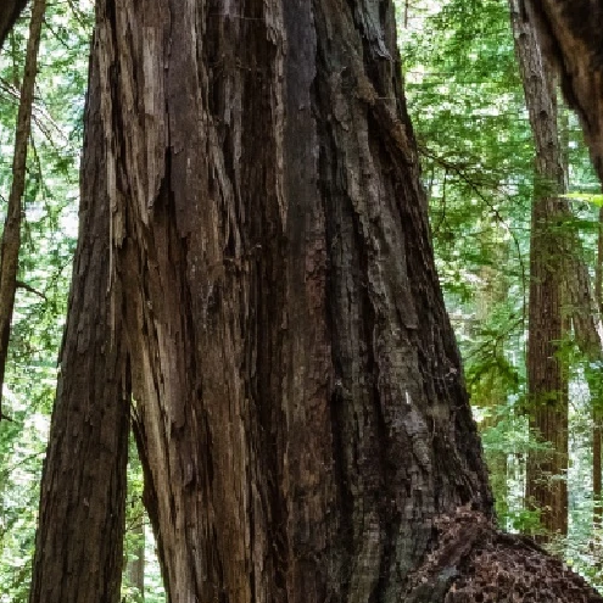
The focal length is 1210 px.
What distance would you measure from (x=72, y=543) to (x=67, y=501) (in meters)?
0.26

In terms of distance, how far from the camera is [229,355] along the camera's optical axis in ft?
14.8

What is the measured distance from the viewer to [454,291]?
934 centimetres

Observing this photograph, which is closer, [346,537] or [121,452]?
[346,537]

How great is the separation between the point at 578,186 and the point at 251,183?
10061mm

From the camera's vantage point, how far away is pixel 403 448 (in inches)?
174

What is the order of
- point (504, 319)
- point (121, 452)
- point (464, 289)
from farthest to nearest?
point (504, 319)
point (464, 289)
point (121, 452)

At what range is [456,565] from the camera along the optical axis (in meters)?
4.22

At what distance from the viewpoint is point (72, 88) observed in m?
12.5

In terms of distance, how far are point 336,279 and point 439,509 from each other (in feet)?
3.10

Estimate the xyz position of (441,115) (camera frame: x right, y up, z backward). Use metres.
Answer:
(1.18, 1.56, -10.24)

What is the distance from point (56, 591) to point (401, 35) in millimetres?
12850

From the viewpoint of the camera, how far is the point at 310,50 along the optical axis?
4876 millimetres

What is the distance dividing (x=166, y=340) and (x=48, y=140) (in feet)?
20.8

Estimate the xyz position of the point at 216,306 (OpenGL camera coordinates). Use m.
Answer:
(-0.32, -0.02, -4.59)

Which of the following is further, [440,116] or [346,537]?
[440,116]

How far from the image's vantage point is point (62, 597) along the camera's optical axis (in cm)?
706

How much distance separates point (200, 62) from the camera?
4.82 metres

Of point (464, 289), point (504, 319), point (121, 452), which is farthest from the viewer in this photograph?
point (504, 319)

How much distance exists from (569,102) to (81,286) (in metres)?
6.28

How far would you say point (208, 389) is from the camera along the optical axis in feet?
14.9

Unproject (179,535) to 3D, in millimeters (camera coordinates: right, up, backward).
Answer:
(-463, -890, -4557)

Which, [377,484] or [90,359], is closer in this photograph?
[377,484]
